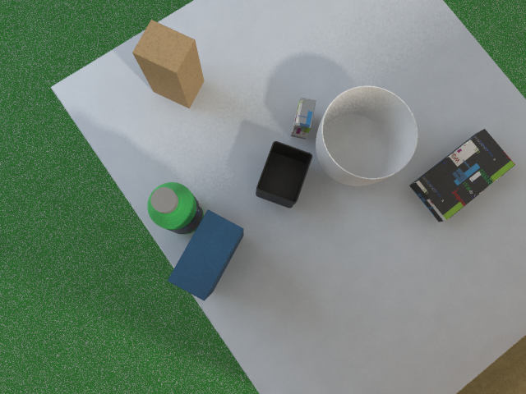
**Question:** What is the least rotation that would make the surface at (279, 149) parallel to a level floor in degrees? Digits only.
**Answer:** 89

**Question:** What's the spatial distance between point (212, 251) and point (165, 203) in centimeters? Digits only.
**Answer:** 8.1

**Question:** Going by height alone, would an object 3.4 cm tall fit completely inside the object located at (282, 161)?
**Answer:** yes

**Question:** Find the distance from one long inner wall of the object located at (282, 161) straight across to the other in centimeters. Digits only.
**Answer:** 5.9

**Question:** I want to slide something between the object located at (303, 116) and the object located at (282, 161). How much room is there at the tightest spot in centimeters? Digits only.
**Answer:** 3.4

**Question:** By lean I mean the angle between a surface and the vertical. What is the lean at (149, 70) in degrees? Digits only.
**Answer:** 0

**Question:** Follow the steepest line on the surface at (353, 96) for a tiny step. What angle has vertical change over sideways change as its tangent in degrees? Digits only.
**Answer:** 88

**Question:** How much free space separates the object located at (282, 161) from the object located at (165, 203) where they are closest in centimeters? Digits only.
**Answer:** 8.7

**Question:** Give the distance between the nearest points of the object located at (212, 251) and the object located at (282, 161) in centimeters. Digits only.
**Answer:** 6.4

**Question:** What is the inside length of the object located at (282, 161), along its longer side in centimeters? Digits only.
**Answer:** 7.6

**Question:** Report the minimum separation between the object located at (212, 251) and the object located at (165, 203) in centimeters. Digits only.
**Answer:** 1.6

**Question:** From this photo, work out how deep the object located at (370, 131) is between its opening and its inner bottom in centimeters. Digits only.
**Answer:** 8.9

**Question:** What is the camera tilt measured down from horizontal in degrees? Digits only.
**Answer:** 81

